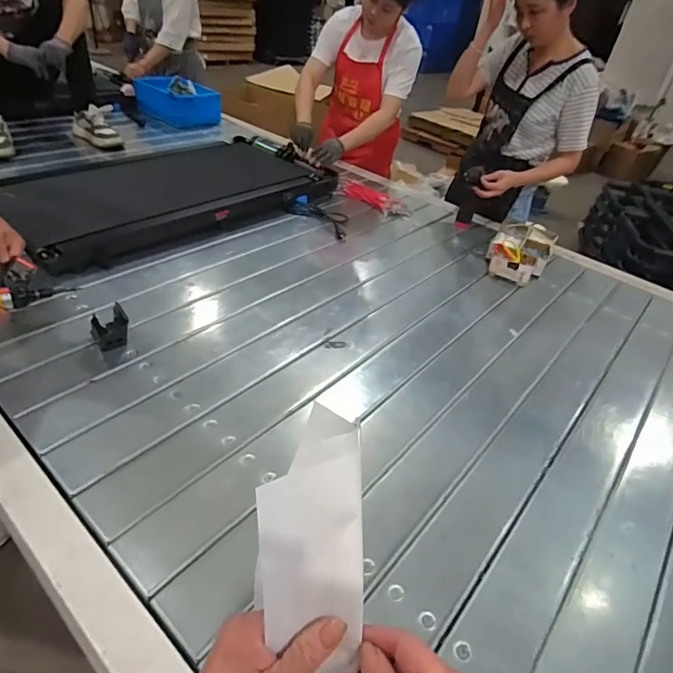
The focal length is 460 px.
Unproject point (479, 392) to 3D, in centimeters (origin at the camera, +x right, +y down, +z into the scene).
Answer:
(31.0, 12.1, 100.6)

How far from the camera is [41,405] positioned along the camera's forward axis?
0.826m

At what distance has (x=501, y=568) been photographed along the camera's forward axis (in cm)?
67.1

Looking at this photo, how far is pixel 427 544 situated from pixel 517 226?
1.304 meters

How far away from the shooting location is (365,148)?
209.1 centimetres

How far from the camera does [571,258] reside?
1657mm

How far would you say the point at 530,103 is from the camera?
1583 mm

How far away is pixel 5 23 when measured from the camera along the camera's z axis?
6.588 feet

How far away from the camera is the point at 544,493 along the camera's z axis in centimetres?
78.9

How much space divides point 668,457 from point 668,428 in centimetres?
9.1

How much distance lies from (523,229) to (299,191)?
31.64 inches

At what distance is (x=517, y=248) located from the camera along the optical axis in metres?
1.451

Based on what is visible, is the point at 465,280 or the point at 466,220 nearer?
the point at 465,280

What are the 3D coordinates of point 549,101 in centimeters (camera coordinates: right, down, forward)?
(71.7, -79.2, 156.2)

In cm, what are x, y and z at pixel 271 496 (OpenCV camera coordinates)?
(-3.5, 8.6, 24.7)

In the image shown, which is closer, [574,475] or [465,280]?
[574,475]

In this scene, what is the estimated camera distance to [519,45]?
64.08 inches

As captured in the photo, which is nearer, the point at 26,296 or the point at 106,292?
the point at 26,296

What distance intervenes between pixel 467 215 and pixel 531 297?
50.5cm

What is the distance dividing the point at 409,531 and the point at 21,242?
40.98 inches

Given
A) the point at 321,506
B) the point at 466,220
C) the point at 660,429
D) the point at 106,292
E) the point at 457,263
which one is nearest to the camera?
the point at 321,506

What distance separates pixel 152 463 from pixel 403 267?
936mm

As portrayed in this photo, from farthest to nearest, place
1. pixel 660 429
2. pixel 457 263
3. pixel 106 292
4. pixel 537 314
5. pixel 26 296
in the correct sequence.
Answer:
1. pixel 457 263
2. pixel 537 314
3. pixel 106 292
4. pixel 660 429
5. pixel 26 296
